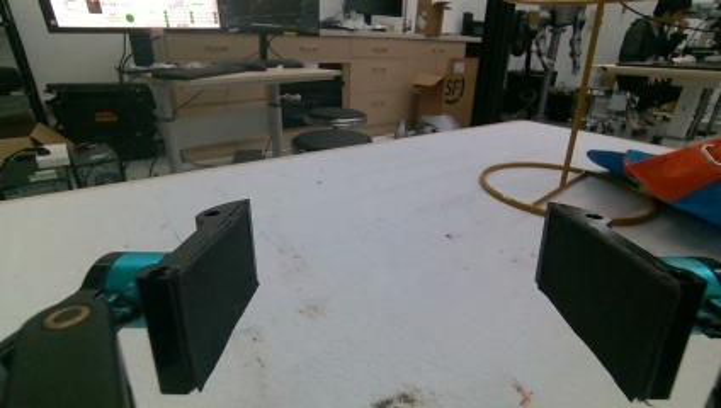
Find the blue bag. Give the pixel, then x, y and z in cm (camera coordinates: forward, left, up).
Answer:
(638, 167), at (32.7, -24.8, 3.3)

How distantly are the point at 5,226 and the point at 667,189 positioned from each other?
20.80 inches

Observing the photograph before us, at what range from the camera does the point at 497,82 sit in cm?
268.8

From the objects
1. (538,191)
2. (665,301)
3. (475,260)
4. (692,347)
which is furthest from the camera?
(538,191)

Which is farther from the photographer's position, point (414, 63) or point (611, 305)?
point (414, 63)

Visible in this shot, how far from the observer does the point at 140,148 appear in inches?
91.31

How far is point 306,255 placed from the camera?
0.25 metres

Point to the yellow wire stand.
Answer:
(545, 182)

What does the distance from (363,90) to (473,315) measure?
286.5 centimetres

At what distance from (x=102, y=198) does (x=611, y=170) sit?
1.693ft

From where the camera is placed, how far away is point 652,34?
2.48 metres

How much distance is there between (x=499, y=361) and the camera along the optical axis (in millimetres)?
173

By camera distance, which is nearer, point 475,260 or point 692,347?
point 692,347

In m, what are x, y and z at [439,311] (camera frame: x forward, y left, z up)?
(0.204, -0.044, -0.060)

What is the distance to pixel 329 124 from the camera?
1.77m

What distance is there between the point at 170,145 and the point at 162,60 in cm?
88.2

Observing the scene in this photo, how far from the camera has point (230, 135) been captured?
1.90 meters

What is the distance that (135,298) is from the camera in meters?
0.07

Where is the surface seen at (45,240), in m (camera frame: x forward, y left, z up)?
(0.262, 0.226, -0.026)
